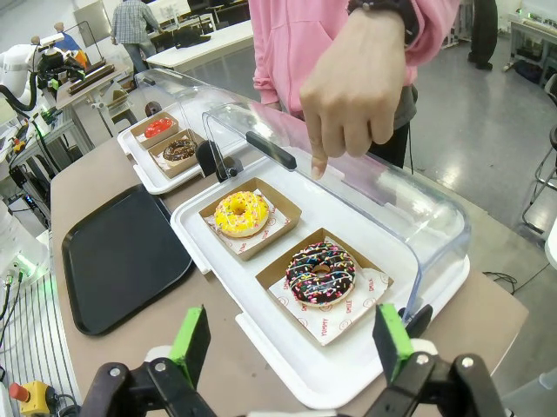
lens-to-spot at pixel [512, 19] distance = 231 centimeters.
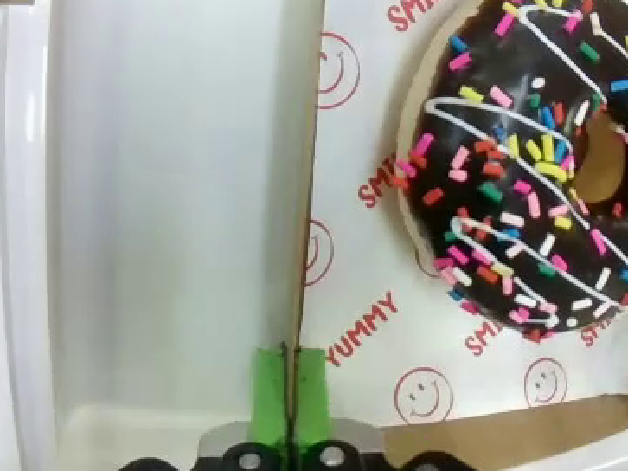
lens-to-spot at pixel [358, 212] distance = 15 centimeters.
